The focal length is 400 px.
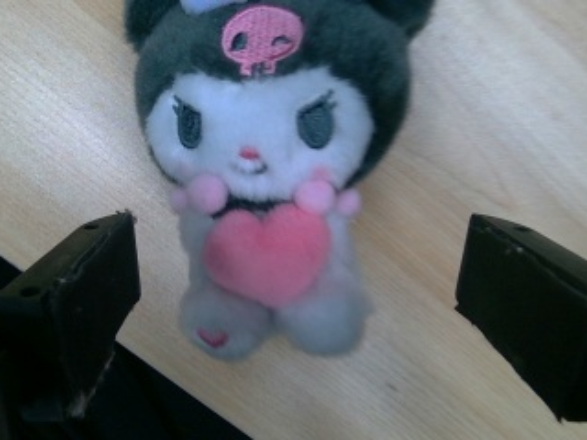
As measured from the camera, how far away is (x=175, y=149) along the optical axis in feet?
0.32

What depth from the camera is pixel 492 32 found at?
0.446ft

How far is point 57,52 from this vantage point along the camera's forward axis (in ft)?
0.43

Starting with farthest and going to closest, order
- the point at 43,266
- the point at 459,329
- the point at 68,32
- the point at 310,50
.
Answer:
the point at 459,329 > the point at 68,32 > the point at 310,50 > the point at 43,266

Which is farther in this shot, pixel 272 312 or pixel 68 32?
pixel 68 32

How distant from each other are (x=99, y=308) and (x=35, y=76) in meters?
0.10

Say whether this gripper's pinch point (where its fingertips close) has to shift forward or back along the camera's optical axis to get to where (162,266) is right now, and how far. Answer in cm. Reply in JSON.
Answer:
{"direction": "forward", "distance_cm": 3.3}

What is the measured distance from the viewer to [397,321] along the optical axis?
15.4 centimetres

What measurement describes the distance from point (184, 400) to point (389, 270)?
96 mm

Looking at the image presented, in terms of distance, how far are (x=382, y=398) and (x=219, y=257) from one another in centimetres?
10.2

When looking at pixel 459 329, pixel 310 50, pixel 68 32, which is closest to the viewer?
pixel 310 50

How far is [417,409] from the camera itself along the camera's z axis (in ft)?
0.53

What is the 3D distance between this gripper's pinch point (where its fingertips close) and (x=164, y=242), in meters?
0.06

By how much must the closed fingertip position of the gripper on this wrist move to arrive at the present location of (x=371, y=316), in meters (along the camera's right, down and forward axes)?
(0.028, 0.030, 0.040)

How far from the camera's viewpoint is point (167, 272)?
14.6 centimetres

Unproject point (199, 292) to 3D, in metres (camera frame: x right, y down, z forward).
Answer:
(-0.024, 0.019, 0.101)

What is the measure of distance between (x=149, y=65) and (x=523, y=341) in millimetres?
103

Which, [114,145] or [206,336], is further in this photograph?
[114,145]

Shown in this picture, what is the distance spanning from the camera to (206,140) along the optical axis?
0.313ft

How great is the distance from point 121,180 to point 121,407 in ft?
0.30

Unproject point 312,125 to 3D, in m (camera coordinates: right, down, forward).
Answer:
(0.004, -0.022, 0.093)

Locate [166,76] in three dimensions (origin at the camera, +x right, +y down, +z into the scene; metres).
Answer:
(-0.031, -0.035, 0.095)

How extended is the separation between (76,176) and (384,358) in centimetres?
13.4

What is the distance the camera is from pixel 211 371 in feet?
0.50

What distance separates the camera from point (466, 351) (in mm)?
157

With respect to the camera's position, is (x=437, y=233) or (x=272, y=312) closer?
(x=272, y=312)

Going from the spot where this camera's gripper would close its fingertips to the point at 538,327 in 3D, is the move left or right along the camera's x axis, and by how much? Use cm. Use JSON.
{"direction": "right", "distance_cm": 4.4}
